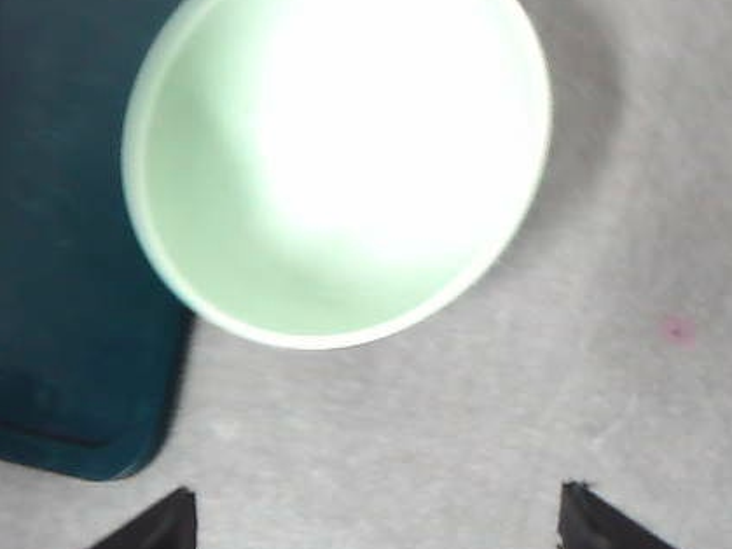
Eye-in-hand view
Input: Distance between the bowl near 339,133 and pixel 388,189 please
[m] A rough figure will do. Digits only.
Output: 0.03
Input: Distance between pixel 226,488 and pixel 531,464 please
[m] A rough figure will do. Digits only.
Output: 0.11
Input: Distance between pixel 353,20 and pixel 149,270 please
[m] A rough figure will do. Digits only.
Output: 0.12
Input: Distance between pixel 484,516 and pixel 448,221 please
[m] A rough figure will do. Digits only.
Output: 0.10
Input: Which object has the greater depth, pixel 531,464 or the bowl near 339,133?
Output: bowl near 339,133
